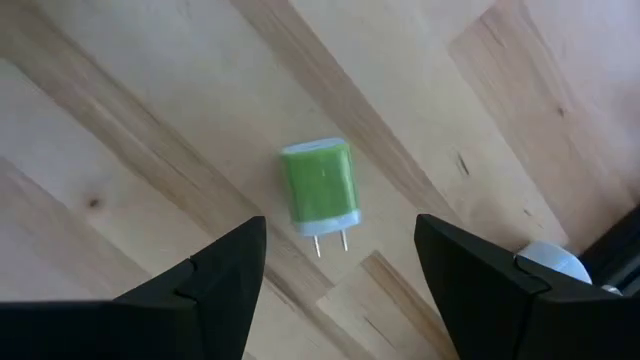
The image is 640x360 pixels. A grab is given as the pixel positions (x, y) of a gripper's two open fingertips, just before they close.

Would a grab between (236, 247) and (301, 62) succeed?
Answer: No

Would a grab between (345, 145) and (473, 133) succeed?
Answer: No

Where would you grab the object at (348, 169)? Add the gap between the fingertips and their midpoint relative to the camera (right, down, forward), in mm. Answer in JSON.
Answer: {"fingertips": [[259, 190], [368, 167]], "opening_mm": 51, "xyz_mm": [-2, 0, 150]}

